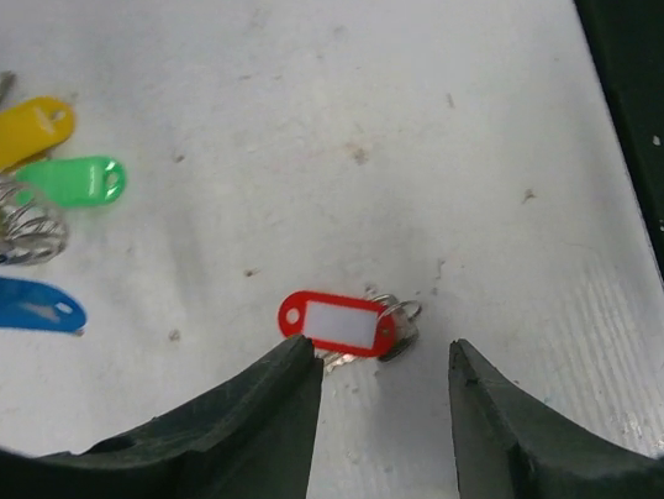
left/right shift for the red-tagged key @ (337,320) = Left: 1.9 centimetres
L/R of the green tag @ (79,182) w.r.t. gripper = Left
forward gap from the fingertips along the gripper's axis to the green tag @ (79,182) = 10.0 centimetres
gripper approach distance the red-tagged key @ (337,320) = 4.3 centimetres
